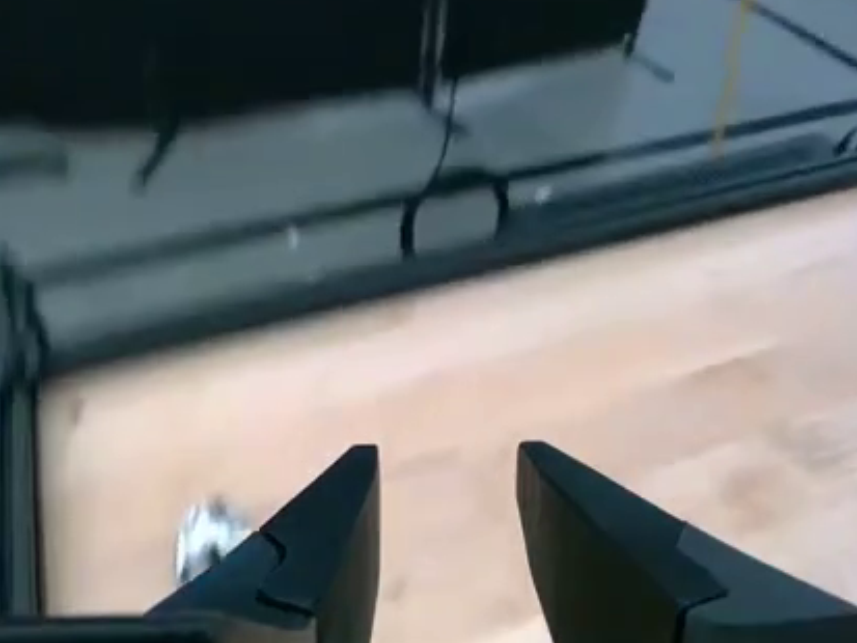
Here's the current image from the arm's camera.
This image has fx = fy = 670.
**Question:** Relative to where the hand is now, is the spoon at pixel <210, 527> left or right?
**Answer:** From what I can see, left.

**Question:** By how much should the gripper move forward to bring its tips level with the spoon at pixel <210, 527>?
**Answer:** 17.8 centimetres forward.

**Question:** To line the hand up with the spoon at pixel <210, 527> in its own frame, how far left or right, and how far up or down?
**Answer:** Shift 9.3 centimetres left and 13.7 centimetres down.

